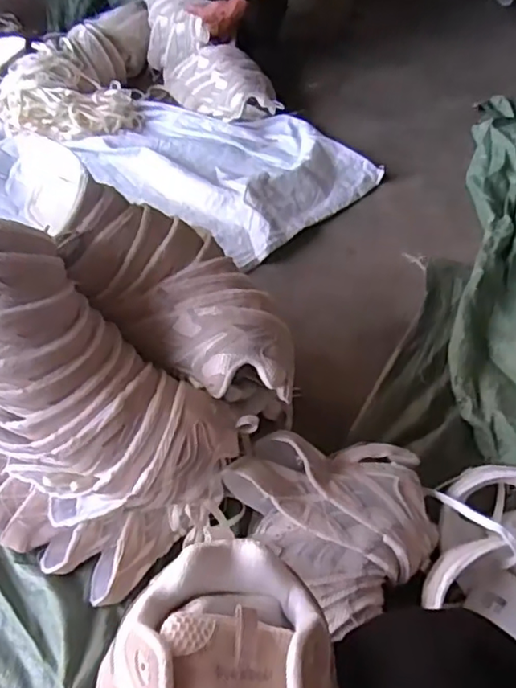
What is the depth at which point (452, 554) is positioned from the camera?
0.647 m

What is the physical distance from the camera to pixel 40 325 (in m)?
0.566

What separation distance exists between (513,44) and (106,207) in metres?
1.515

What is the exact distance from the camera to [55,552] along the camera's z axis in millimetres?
768

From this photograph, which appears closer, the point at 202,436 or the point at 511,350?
the point at 202,436

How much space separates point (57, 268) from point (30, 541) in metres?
0.361

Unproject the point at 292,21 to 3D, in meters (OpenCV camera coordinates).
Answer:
(0.093, -0.880, 1.625)

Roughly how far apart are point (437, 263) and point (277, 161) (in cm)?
47.2

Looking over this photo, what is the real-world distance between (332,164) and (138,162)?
42.3cm

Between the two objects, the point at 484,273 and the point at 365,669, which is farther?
the point at 484,273

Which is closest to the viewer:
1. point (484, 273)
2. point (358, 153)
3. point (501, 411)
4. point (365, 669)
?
point (365, 669)

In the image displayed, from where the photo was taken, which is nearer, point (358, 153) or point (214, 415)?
point (214, 415)

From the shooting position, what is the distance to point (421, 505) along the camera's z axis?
680mm

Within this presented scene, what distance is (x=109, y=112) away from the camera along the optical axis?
4.603 ft

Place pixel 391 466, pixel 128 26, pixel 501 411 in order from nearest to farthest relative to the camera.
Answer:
pixel 391 466
pixel 501 411
pixel 128 26

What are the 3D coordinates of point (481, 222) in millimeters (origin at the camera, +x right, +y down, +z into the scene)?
(412, -225, 1113)

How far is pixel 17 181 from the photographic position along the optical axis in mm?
804

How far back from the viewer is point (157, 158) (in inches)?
50.47

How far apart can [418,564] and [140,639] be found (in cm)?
43.4

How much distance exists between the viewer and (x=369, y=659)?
0.341m

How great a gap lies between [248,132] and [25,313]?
0.977 metres

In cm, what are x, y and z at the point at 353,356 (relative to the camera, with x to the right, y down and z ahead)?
(14.9, 1.9, 94.7)

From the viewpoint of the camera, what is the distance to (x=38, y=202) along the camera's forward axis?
2.582 ft
